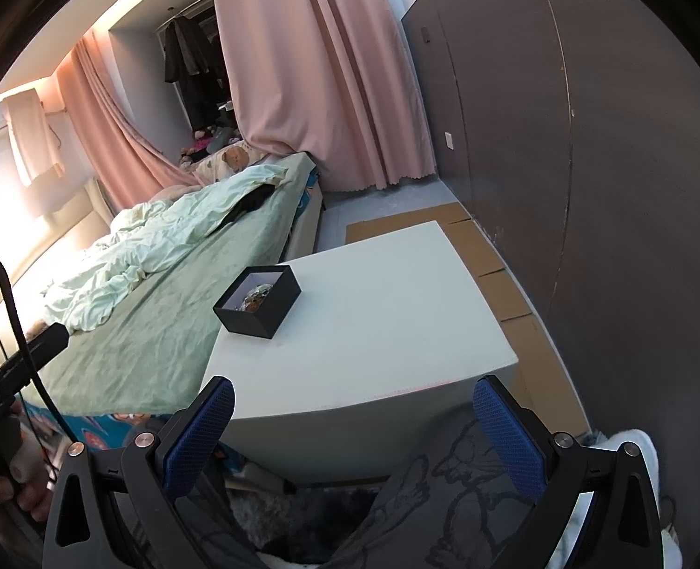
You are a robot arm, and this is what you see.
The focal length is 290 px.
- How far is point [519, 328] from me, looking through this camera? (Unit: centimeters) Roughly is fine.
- About 78 centimeters.
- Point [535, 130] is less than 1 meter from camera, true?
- Yes.
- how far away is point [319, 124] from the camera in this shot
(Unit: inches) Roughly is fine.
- About 62 inches.
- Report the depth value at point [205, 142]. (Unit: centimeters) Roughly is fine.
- About 222 centimeters.
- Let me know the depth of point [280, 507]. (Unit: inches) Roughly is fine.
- About 22 inches.
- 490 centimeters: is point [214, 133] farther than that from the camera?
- No.
